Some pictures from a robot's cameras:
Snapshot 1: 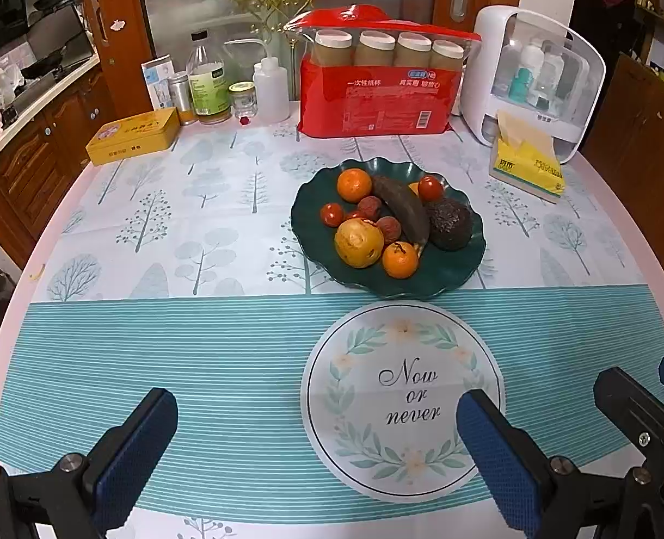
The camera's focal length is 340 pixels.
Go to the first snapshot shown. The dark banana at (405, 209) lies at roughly 374 millimeters from the camera.
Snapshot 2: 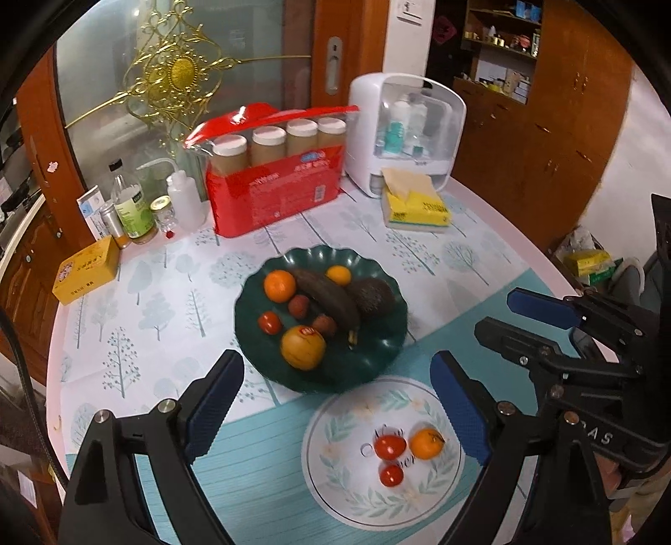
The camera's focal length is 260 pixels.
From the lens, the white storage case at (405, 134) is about 520 millimeters away.
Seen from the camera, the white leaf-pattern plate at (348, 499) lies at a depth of 215 millimeters.
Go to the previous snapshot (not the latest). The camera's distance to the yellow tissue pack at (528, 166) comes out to 471 millimeters.
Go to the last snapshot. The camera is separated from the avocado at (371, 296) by 333 millimeters.
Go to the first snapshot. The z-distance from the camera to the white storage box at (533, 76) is 501 millimeters.
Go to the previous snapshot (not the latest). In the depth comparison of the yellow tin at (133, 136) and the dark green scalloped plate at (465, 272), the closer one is the dark green scalloped plate.
